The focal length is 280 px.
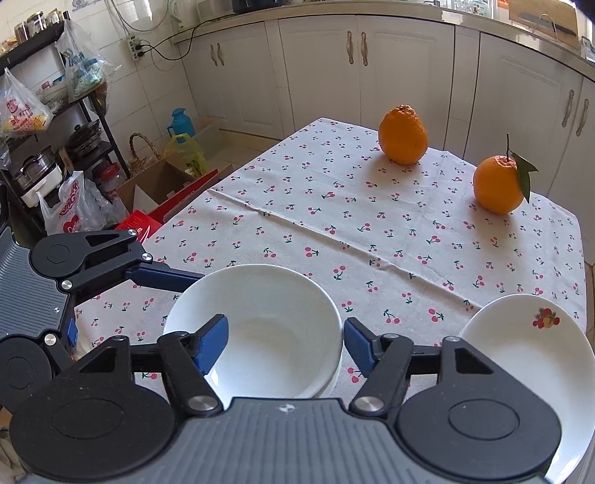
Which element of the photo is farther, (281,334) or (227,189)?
(227,189)

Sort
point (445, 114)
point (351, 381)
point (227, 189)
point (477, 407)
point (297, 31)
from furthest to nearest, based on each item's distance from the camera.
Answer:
1. point (297, 31)
2. point (445, 114)
3. point (227, 189)
4. point (351, 381)
5. point (477, 407)

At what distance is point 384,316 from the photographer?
252 millimetres

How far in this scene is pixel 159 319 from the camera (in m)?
0.272

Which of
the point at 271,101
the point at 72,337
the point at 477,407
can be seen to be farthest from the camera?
the point at 271,101

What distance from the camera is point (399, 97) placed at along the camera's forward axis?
3.090ft

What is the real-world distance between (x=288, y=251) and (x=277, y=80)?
1218 mm

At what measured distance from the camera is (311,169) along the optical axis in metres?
0.432

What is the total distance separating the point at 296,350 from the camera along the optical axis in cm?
15.8

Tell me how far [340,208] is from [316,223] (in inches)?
1.66

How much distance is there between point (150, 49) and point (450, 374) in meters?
1.912

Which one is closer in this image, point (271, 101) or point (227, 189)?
point (227, 189)

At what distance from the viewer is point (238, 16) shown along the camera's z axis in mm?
1027

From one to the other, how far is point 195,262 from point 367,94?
3.352ft

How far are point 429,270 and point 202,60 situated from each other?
173.0cm

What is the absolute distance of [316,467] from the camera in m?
0.036

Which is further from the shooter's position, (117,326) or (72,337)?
(117,326)

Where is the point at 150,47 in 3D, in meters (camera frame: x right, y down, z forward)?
(-0.856, -1.185, 1.219)

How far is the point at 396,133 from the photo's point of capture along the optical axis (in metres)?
0.385

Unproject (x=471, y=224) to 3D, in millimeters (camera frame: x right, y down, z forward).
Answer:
(232, -27, 324)

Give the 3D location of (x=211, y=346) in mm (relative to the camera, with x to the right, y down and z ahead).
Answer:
(-34, 41, 102)

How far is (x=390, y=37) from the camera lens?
0.783 metres

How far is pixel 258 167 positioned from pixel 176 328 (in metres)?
0.351
